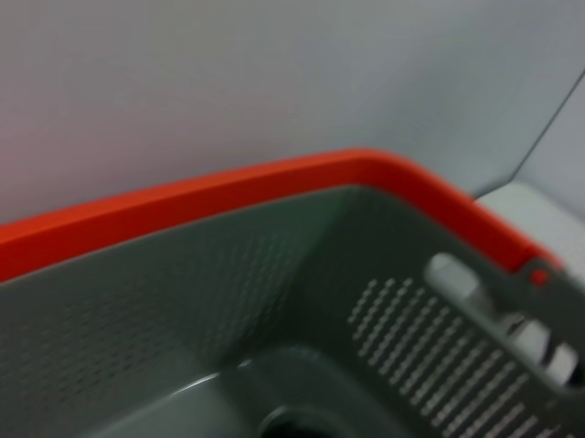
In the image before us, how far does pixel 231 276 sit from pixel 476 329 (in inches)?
6.23

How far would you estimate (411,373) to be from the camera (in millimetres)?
396

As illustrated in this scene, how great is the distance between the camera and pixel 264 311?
39.8 centimetres

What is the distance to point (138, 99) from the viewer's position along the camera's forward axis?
258 mm

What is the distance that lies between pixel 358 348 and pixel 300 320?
0.048 m

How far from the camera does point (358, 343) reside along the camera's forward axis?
418 mm

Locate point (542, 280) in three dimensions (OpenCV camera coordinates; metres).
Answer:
(0.143, 0.033, 0.314)

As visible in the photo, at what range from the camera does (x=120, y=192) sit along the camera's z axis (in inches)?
11.34

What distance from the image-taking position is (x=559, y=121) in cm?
75.5

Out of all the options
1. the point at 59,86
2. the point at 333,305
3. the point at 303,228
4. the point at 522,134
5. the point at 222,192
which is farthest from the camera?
the point at 522,134

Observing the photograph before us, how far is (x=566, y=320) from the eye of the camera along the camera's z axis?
0.311 m

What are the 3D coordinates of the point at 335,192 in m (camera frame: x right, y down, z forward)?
(0.030, -0.019, 0.347)

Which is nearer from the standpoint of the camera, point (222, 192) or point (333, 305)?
point (222, 192)

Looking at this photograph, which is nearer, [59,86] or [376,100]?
[59,86]

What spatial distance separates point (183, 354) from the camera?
365 mm

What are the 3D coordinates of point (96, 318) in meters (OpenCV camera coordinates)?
(-0.094, 0.048, 0.276)

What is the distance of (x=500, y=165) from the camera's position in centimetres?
71.0

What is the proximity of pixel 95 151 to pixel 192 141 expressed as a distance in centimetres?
5.5

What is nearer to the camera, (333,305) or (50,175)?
(50,175)

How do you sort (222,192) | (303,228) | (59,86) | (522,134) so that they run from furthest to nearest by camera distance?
(522,134) > (303,228) > (222,192) > (59,86)

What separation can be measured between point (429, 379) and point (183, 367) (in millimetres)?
169

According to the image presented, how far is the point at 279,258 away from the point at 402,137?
17.6cm

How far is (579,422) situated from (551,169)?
1.767ft
